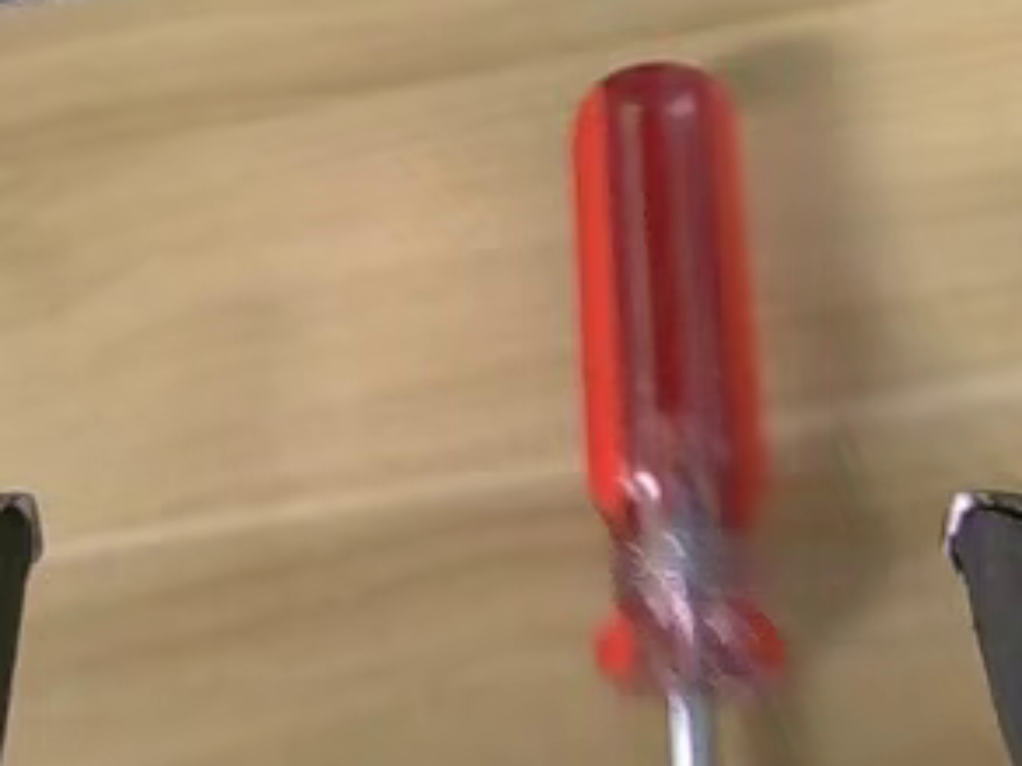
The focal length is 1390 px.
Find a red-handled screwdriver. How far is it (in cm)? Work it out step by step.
Pixel: (670, 355)
Opposite edges: (599, 648), (774, 638)
Size in pixels = sqrt((774 - 599)^2 + (648 - 638)^2) = 175 px
Physical size: about 2.2 cm
Distance from the camera = focal length * physical size / size in pixels = 1390 * 2.2 / 175 = 17.5 cm
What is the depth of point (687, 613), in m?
0.166
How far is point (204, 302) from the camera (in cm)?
21.3
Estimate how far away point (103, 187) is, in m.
0.224
